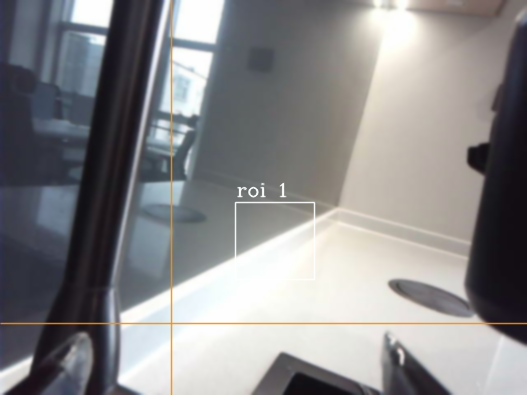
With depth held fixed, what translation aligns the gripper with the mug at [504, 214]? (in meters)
0.086 meters to the right; 0.014 meters up
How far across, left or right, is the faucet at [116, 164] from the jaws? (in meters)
0.062 meters to the left
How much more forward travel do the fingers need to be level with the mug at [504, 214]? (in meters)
0.042 meters
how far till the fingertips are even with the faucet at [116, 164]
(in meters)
0.092 meters
